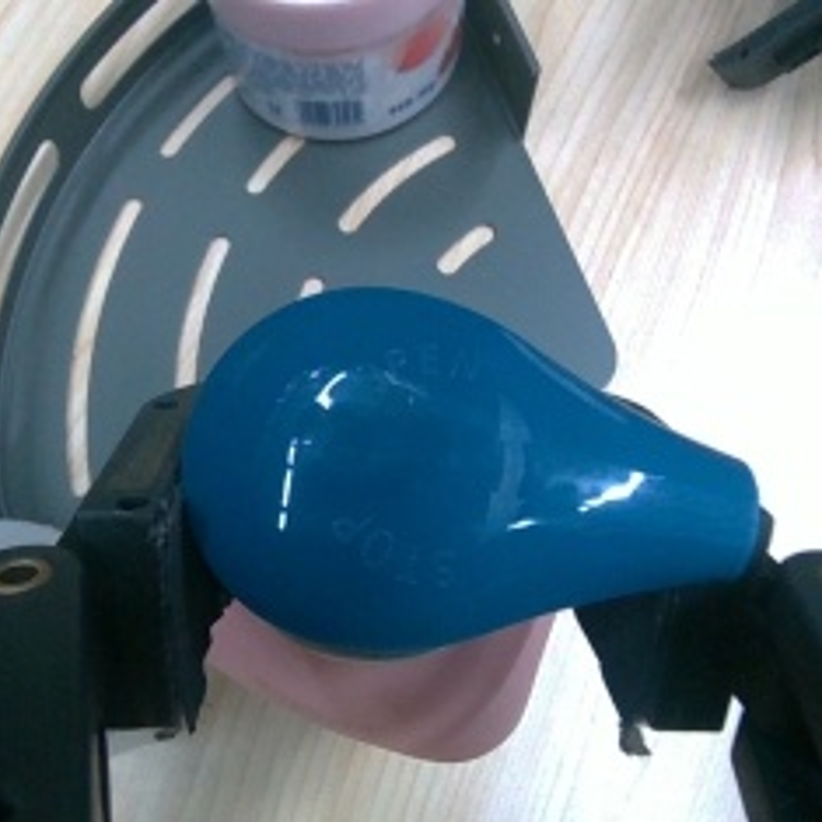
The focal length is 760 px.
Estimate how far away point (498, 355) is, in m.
0.080
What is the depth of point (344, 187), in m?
0.288
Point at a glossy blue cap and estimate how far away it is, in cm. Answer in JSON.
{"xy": [435, 498], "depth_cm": 7.5}
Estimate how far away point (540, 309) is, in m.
0.266
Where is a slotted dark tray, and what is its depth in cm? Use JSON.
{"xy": [103, 183], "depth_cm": 29.9}
